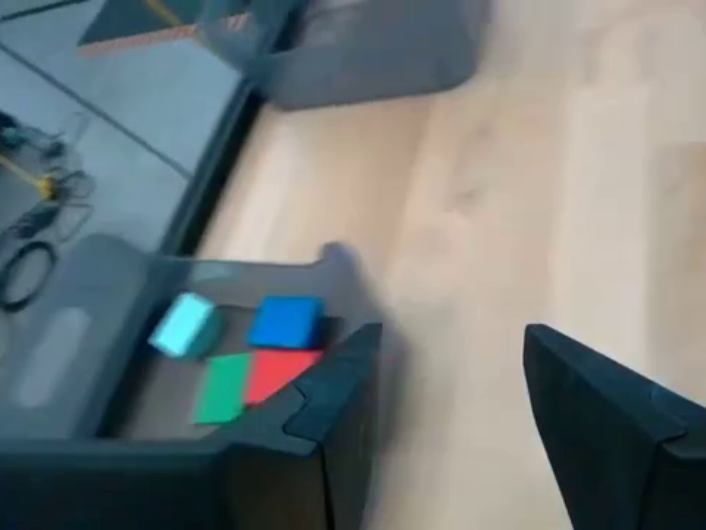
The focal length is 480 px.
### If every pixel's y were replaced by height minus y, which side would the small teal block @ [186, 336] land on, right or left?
left

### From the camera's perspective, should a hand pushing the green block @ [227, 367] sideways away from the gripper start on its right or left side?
right

